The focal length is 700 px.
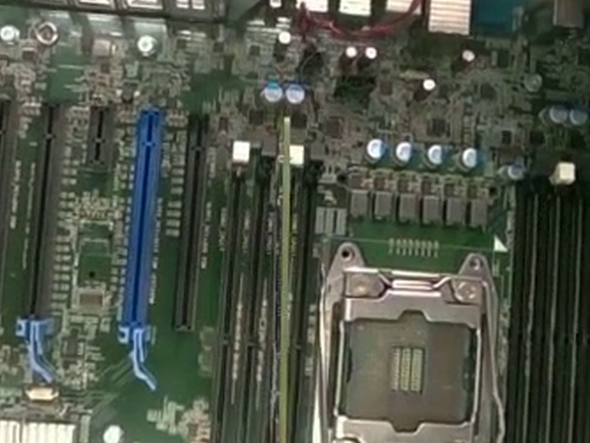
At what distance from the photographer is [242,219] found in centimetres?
29.5

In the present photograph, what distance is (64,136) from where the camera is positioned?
288 mm

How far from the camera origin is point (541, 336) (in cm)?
30.4

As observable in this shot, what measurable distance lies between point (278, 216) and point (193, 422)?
0.093 m

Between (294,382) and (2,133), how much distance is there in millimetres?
160

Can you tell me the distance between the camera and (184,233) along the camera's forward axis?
0.949 feet

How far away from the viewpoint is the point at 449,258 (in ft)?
1.002

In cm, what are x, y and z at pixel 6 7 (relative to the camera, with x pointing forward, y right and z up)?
(29.1, -12.4, 9.2)

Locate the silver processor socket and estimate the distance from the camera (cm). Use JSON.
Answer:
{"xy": [410, 362], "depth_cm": 29.7}

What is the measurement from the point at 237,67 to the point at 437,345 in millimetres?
146

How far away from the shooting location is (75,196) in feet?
0.944

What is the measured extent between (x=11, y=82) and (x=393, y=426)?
21.7 centimetres

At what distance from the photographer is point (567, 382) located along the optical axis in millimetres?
306

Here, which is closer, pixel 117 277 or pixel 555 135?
pixel 117 277

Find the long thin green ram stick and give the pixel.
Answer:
(287, 309)

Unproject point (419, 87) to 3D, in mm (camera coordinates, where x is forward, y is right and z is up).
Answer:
(303, 53, 57)

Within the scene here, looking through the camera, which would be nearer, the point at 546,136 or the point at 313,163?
the point at 313,163

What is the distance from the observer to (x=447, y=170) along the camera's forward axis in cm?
30.8
